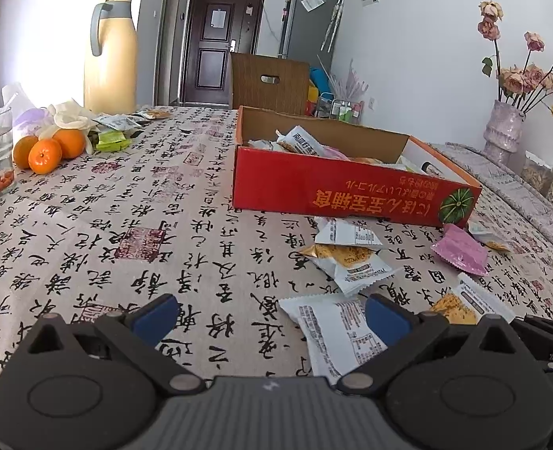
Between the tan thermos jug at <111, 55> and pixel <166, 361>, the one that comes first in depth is pixel <166, 361>.
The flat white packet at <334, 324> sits 18.4 centimeters from the camera.
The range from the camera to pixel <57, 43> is 186.0 centimeters.
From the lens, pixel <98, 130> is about 41.8 centimeters away.
